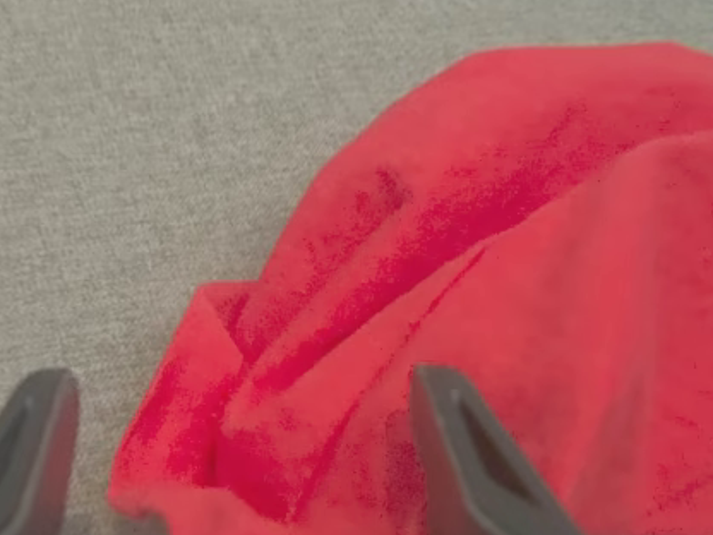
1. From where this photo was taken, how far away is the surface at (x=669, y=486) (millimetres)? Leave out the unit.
145
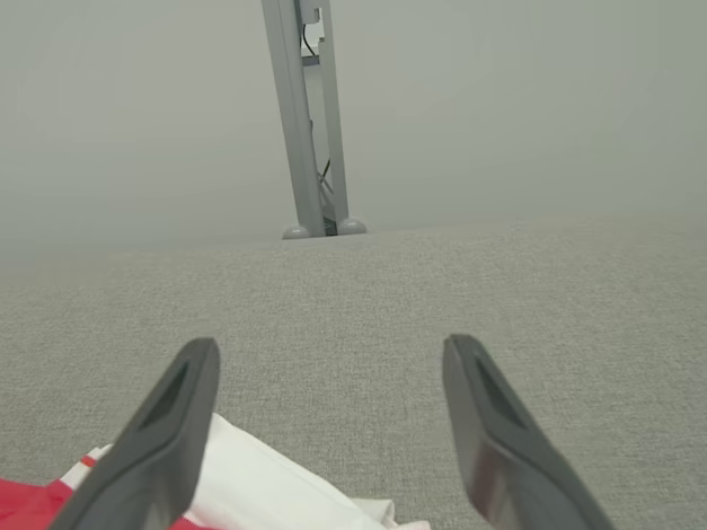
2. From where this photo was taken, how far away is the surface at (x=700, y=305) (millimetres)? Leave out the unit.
345
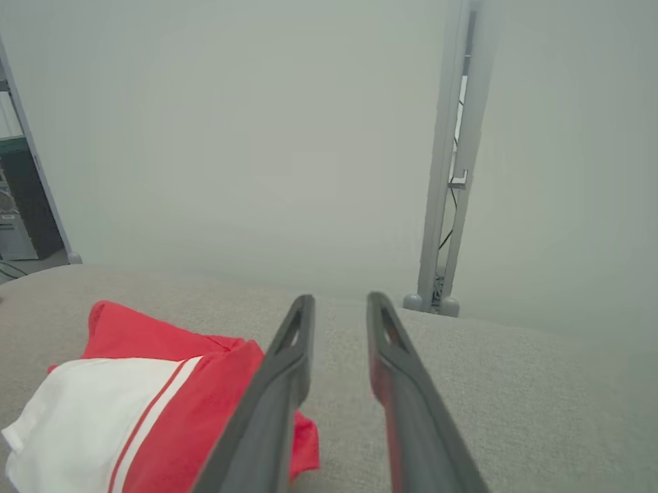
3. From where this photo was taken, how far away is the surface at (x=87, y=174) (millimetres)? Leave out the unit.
860
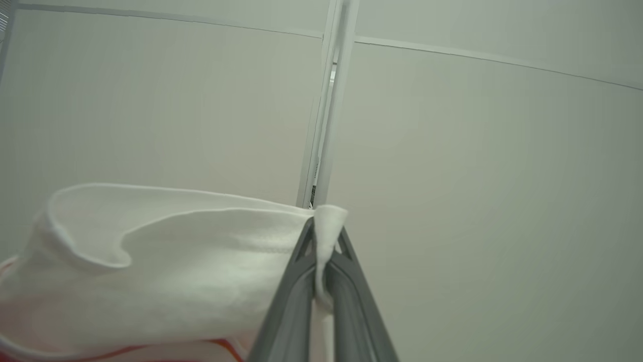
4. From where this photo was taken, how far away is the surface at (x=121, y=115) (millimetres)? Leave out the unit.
680
